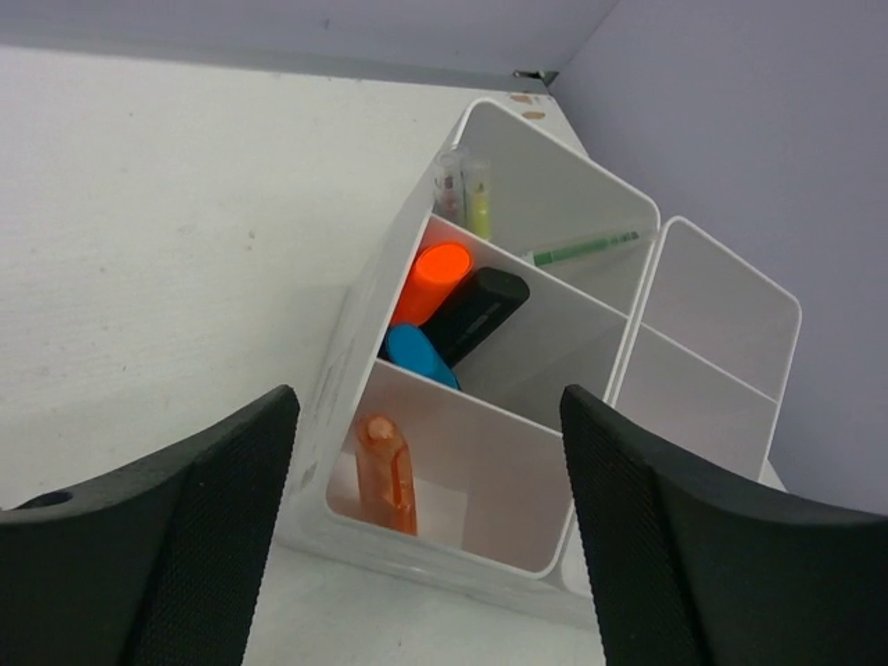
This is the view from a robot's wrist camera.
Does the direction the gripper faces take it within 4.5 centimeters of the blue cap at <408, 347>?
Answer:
yes
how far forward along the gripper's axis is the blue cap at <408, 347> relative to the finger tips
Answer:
45 millimeters
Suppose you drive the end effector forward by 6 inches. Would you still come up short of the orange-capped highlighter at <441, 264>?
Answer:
no
